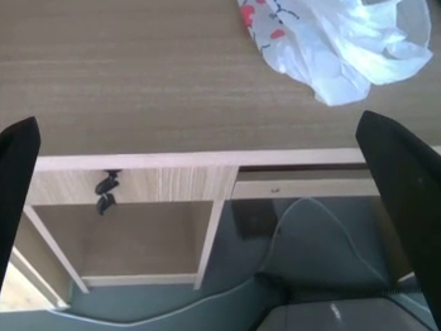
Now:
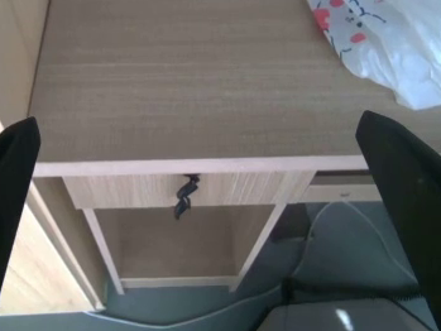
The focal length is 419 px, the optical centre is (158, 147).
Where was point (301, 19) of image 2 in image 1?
[231, 16]
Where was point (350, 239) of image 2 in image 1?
[316, 236]
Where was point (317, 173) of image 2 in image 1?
[240, 169]
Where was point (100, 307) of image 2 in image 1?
[63, 305]
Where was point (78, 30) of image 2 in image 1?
[8, 29]
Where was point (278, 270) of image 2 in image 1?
[245, 268]
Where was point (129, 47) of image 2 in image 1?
[56, 45]
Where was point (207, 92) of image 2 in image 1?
[128, 89]
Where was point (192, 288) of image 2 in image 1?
[157, 286]
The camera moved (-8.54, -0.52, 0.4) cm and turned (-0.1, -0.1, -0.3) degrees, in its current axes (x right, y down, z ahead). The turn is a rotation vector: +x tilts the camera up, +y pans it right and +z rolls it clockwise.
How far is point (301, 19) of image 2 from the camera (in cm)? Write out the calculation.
Match in image 1: (231, 16)
Lens distortion: small
Without the rotation = (231, 16) rotated by (0.1, 0.1, 0.3) degrees = (232, 16)
Disparity in x = 232 − 301 = -69 px
Pixels from centre = 232 − 158 = 74 px
Depth = (focal length × move right − pixels from centre × move ahead) ÷ disparity = (419 × (-8.54) − 74 × 0.4) ÷ (-69) = (-3578.26 − 29.6) ÷ (-69) = -3607.86 ÷ (-69) = 52.3 cm
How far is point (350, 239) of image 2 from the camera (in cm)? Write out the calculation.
Match in image 1: (316, 236)
Lens distortion: small
Without the rotation = (316, 236) rotated by (0.1, 0.1, 0.3) degrees = (316, 236)
Disparity in x = 316 − 350 = -34 px
Pixels from centre = 316 − 158 = 158 px
Depth = (focal length × move right − pixels from centre × move ahead) ÷ disparity = (419 × (-8.54) − 158 × 0.4) ÷ (-34) = (-3578.26 − 63.2) ÷ (-34) = -3641.46 ÷ (-34) = 107.1 cm
